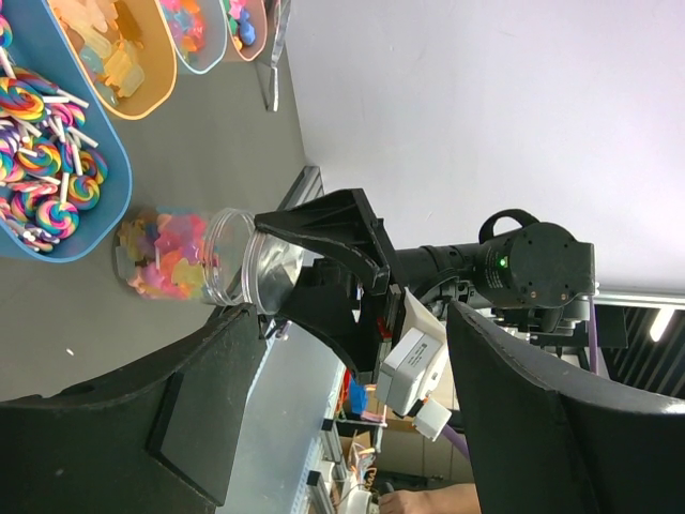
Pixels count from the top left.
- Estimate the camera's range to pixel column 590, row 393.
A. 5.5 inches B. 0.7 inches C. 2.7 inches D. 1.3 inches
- C.
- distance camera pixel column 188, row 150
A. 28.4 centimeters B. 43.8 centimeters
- B.
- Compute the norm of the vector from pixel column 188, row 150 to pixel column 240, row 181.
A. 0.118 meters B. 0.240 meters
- A.
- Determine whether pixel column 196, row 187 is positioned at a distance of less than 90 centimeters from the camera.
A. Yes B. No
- A.
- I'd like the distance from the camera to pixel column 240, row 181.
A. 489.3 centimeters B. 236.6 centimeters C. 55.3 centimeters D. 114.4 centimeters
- C.
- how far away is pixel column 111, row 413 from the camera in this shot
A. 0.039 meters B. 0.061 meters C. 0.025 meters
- B.
